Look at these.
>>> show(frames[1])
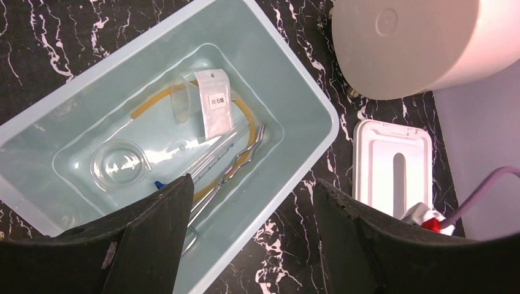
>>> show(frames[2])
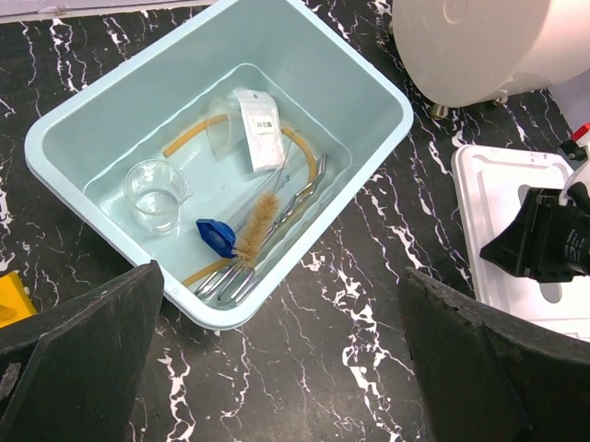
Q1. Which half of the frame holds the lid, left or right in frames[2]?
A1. right

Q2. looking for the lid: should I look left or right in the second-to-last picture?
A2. right

